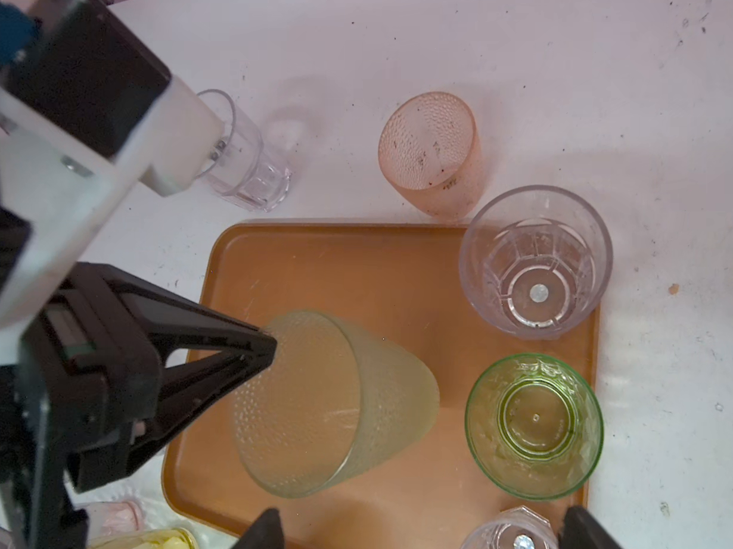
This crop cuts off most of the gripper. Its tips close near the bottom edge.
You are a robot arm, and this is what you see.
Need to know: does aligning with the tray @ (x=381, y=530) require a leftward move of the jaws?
yes

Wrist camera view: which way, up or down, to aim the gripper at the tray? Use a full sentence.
In the camera picture, the vertical way to aim at the tray is down.

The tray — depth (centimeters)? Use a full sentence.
In this image, the depth of the tray is roughly 31.4 centimeters.

